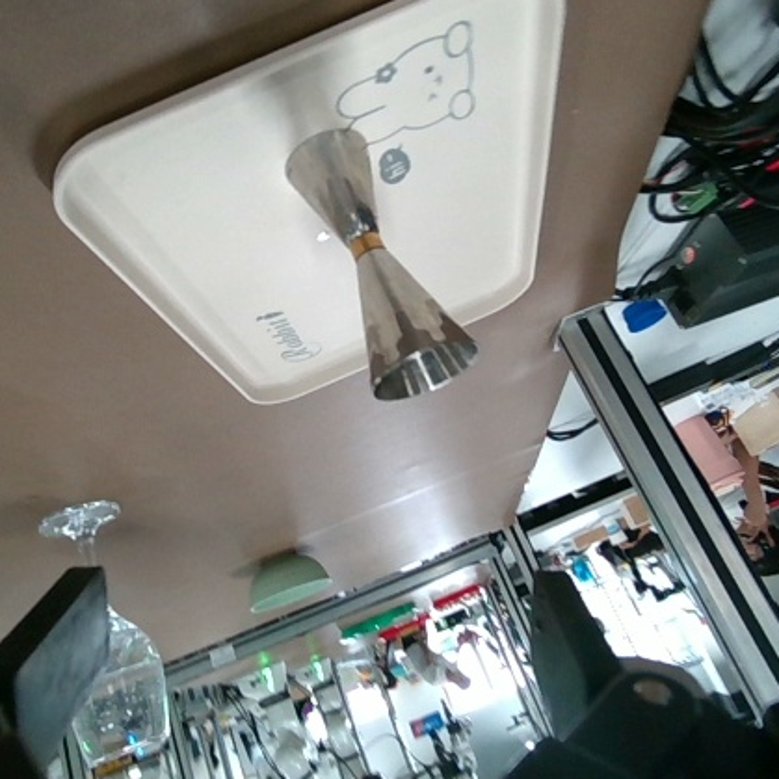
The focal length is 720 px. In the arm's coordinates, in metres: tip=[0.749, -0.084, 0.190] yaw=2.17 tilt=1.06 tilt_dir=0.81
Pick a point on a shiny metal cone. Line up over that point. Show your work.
Shiny metal cone: pixel (419, 350)
Where the gripper would land: (123, 47)
Error right in the image: about 0.065 m
Error up in the image: about -0.073 m
Image right, in the arm's axes = (cos(yaw), sin(yaw)) = (cos(2.17), sin(2.17)) = (-0.564, 0.826)
Image up, in the arm's axes = (-sin(yaw), cos(yaw)) = (-0.826, -0.564)
Move = error right * image right + error up * image up = 0.065 * (-0.564, 0.826) + (-0.073) * (-0.826, -0.564) = (0.024, 0.095) m
Goal = tip + move = (0.749, -0.084) + (0.024, 0.095) = (0.773, 0.011) m
Length of the move = sqrt(0.024^2 + 0.095^2) = 0.098 m
Lined up to begin with (within 0.02 m)? 0.098 >= 0.02, so no
